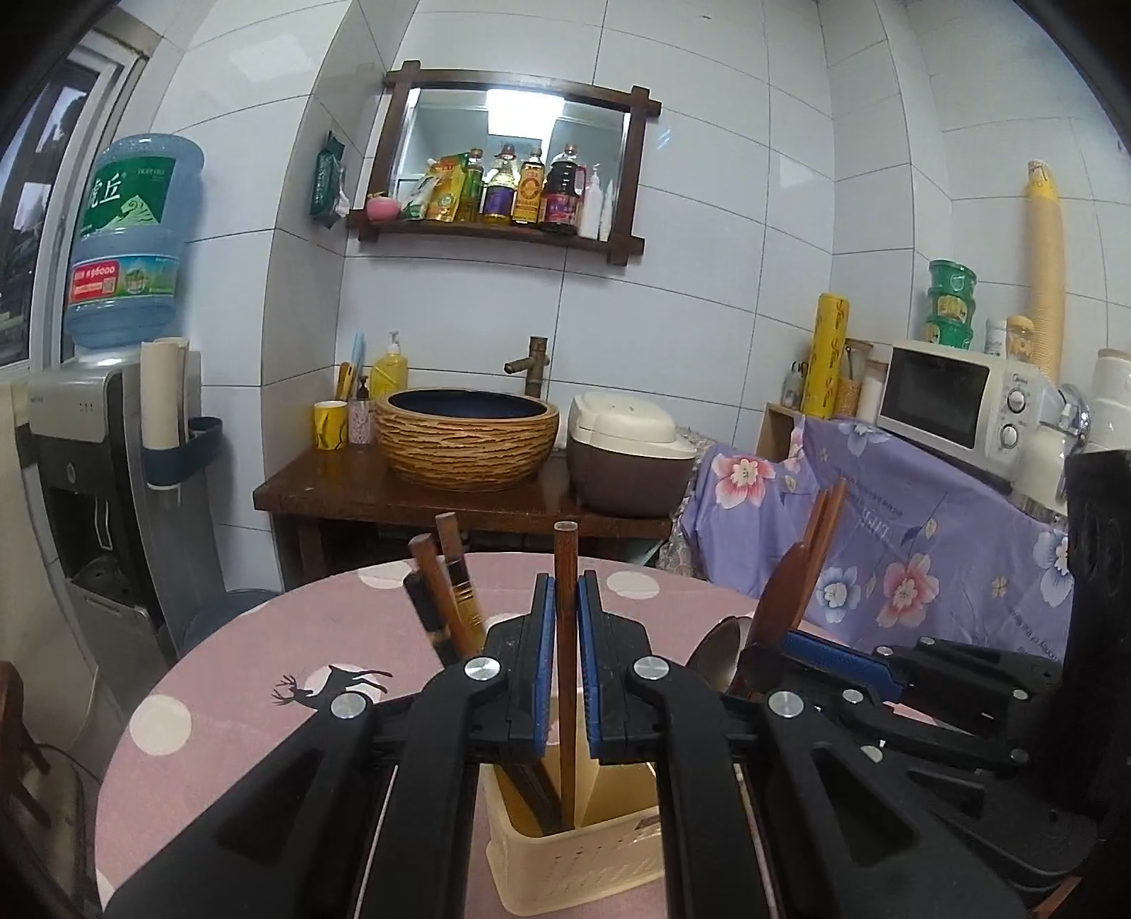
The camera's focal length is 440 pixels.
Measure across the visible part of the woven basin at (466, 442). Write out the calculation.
Actual size ≈ 34.4 cm
Opposite edges: (377, 440), (555, 440)
Size in pixels = 555 − 377 = 178 px
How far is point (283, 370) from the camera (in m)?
0.725
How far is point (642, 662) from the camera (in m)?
0.078
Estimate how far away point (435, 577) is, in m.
0.131
